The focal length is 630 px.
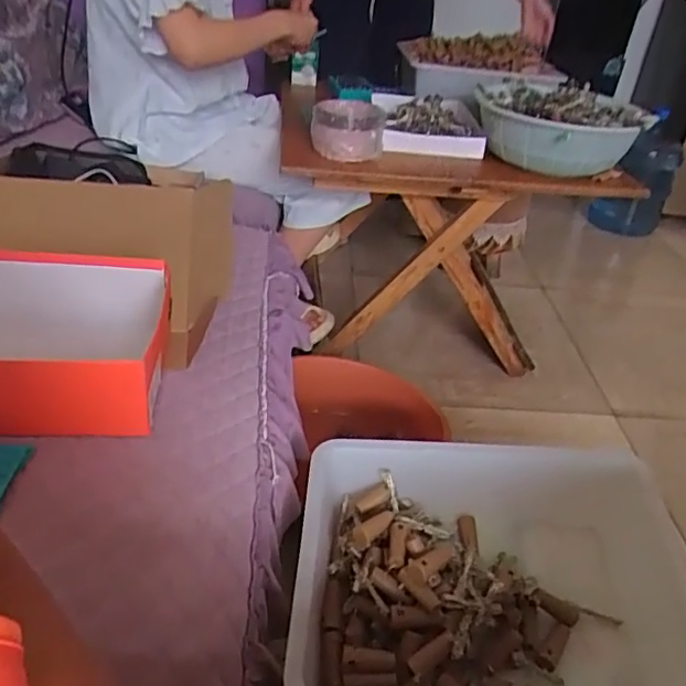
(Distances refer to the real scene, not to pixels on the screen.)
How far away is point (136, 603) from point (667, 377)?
1337 mm

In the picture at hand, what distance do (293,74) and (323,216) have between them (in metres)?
0.37

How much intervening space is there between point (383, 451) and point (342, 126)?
1.910 feet

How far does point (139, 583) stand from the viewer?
1.753 ft

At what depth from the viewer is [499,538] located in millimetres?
755

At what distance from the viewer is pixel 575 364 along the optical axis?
4.740 feet

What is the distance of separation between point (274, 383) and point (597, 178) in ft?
2.37

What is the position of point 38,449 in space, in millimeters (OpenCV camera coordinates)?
(-294, 103, 606)

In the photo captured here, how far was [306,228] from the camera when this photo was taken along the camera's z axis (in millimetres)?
1354

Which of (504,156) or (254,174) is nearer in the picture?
(504,156)

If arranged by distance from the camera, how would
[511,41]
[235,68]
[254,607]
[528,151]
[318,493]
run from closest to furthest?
[254,607] → [318,493] → [528,151] → [235,68] → [511,41]

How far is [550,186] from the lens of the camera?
1.13 metres

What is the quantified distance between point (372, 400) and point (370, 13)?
1.04 m

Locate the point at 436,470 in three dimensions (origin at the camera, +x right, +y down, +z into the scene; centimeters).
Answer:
(10.7, 14.6, 71.8)

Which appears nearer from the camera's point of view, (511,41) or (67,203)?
(67,203)

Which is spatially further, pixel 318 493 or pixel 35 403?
pixel 318 493

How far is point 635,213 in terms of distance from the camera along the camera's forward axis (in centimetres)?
203.7

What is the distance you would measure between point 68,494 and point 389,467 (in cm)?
33.5

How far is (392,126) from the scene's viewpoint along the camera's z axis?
1.15 metres

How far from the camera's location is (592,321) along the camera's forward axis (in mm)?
1871

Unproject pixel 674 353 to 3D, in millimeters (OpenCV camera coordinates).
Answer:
(791, 25, 1499)

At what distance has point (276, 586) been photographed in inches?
24.29

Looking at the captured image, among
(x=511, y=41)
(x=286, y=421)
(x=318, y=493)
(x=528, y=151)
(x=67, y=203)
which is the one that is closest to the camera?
(x=318, y=493)
